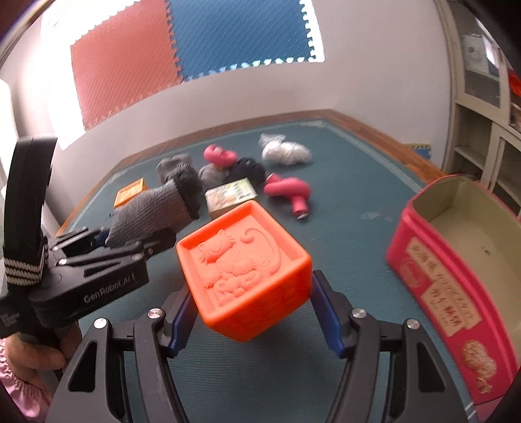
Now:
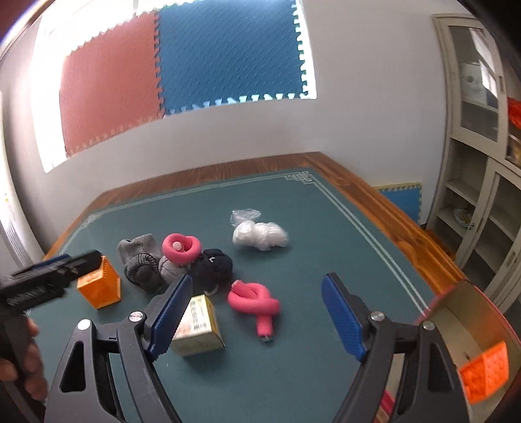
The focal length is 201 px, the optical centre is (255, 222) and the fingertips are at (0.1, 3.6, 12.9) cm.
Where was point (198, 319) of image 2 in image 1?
[243, 192]
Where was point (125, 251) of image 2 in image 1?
[165, 168]
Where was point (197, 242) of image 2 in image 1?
[233, 154]
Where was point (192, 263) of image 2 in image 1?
[230, 168]
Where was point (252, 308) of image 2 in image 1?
[287, 189]
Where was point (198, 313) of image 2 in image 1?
[242, 188]
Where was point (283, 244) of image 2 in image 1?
[306, 159]
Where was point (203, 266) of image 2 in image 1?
[240, 169]
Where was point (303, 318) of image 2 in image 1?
[332, 204]
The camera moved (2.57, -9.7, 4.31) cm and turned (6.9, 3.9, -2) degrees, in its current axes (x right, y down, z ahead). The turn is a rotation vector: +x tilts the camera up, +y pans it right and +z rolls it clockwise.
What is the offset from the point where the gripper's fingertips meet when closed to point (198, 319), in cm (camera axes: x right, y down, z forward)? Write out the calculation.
Match in image 1: (243, 192)
Lens distortion: too large to triangulate
Estimated depth ≈ 16.6 cm
Right of the camera ≈ -5.4 cm
Down from the camera ≈ 9.1 cm
From the fingertips = (right, down, depth) - fingertips = (-5.4, 9.1, 16.6) - (0.1, 3.6, 12.9) = (-5.5, 5.5, 3.7) cm
Between the fingers? no
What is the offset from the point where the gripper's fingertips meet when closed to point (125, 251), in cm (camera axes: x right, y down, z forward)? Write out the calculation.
Match in image 1: (165, 168)
Lens distortion: too large to triangulate
Estimated depth ≈ 24.0 cm
Right of the camera ≈ -18.5 cm
Down from the camera ≈ 4.2 cm
From the fingertips = (right, down, depth) - fingertips = (-18.5, 4.2, 24.0) - (0.1, 3.6, 12.9) = (-18.6, 0.6, 11.1) cm
Between the fingers? no
